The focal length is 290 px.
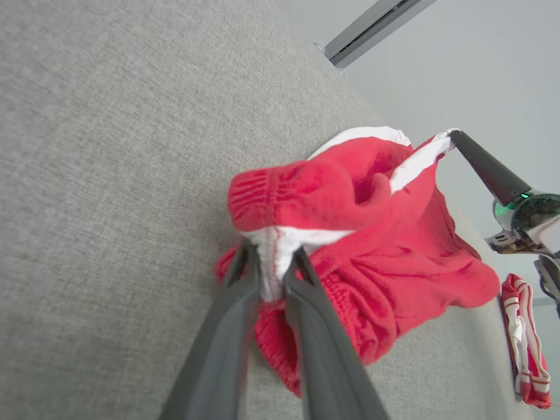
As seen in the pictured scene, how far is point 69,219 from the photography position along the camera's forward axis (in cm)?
8.9

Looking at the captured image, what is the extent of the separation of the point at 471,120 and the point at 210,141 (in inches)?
33.13

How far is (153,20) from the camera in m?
0.14

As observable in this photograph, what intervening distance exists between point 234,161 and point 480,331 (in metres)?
0.37

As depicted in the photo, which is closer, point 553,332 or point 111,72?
point 111,72

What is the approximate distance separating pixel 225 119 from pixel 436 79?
70.5cm

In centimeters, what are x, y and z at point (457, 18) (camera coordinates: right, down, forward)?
(35.5, -38.4, 56.8)

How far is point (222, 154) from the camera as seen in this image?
0.14 m

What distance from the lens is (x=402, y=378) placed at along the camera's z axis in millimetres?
188

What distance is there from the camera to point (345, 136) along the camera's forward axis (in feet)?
0.78

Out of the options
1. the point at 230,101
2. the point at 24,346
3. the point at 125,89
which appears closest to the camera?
the point at 24,346

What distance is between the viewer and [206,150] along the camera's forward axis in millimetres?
136

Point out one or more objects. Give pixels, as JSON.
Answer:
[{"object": "shorts", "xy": [370, 233]}]

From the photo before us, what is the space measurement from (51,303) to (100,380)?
0.091 ft

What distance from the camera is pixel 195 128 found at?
0.447 feet

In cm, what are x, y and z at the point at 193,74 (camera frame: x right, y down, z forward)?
(-4.5, -7.0, 14.8)

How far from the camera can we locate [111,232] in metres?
0.10

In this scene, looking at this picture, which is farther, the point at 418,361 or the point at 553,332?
the point at 553,332
